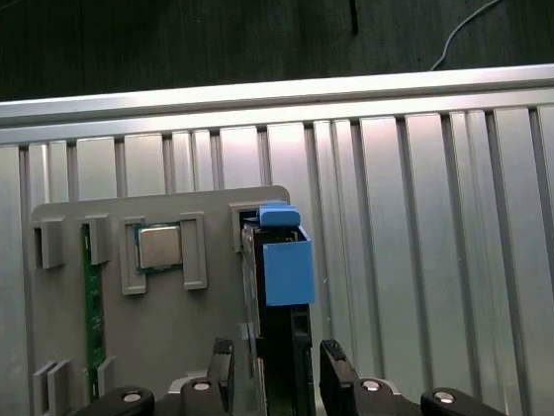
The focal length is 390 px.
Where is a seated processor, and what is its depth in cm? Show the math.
Pixel: (159, 246)
Edge pixels: (157, 225), (159, 270)
Apparent size = √((159 - 157)² + (270 - 225)²) = 45 px
Physical size ≈ 3.5 cm
Distance from the camera = focal length × physical size / apparent size = 390 × 3.5 / 45 = 30.3 cm
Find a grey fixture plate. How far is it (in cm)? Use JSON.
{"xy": [182, 340], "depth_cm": 30.6}
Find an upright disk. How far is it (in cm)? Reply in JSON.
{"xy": [284, 270], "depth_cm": 16.3}
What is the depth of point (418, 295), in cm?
32.3
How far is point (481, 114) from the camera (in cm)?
33.5
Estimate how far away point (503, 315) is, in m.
0.322
